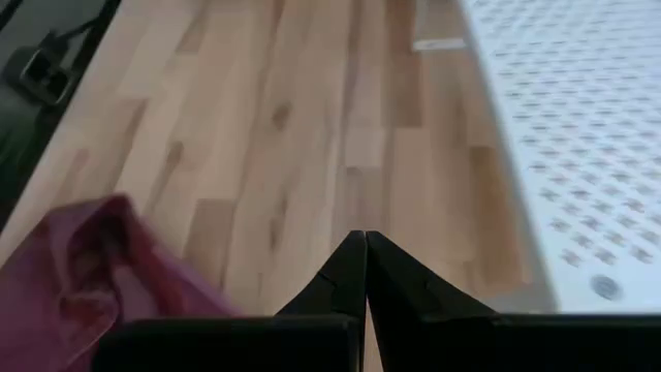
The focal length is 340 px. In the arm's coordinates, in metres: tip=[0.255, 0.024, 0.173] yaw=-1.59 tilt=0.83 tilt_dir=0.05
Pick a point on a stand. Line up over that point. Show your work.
Stand: pixel (573, 134)
Spot straight below the gripper: (364, 311)
Error right in the image ≈ 0.118 m
Error up in the image ≈ 0.077 m
Image right, in the arm's axes = (cos(yaw), sin(yaw)) = (cos(-1.59), sin(-1.59)) = (-0.019, -1.000)
Image up, in the arm's axes = (-sin(yaw), cos(yaw)) = (1.000, -0.019)
Move = error right × image right + error up × image up = 0.118 × (-0.019, -1.000) + 0.077 × (1.000, -0.019) = (0.075, -0.119) m
New position = tip + move = (0.255, 0.024) + (0.075, -0.119) = (0.330, -0.095) m
Length of the move = √(0.075² + (-0.119)²) = 0.141 m
Lined up before moving (within 0.02 m)? 0.141 ≥ 0.02, so no
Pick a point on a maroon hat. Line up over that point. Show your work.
Maroon hat: pixel (88, 274)
Spot straight below the gripper: (364, 311)
Error right in the image ≈ -0.234 m
Error up in the image ≈ 0.027 m
Image right, in the arm's axes = (cos(yaw), sin(yaw)) = (cos(-1.59), sin(-1.59)) = (-0.019, -1.000)
Image up, in the arm's axes = (-sin(yaw), cos(yaw)) = (1.000, -0.019)
Move = error right × image right + error up × image up = -0.234 × (-0.019, -1.000) + 0.027 × (1.000, -0.019) = (0.031, 0.233) m
New position = tip + move = (0.255, 0.024) + (0.031, 0.233) = (0.286, 0.257) m
Length of the move = √(0.031² + 0.233²) = 0.235 m
Lined up before moving (within 0.02 m)? 0.235 ≥ 0.02, so no
